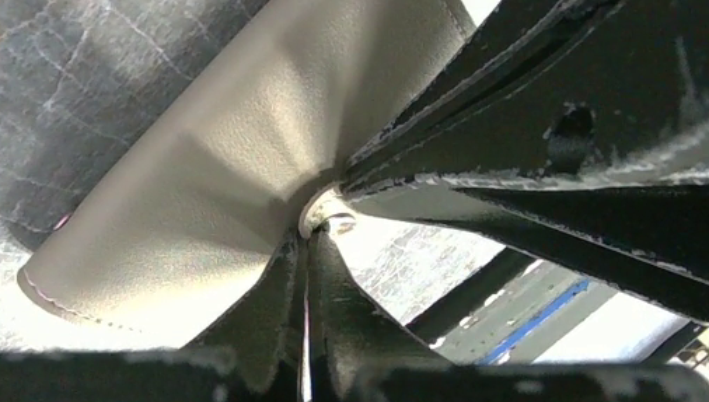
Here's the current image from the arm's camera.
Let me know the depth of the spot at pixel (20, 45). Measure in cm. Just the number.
9.9

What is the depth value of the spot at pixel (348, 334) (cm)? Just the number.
8.6

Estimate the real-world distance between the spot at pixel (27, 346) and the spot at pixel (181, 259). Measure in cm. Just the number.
5.1

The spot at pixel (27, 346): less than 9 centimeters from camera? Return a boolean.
false

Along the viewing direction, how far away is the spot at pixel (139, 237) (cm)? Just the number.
12.6

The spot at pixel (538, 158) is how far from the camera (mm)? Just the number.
76

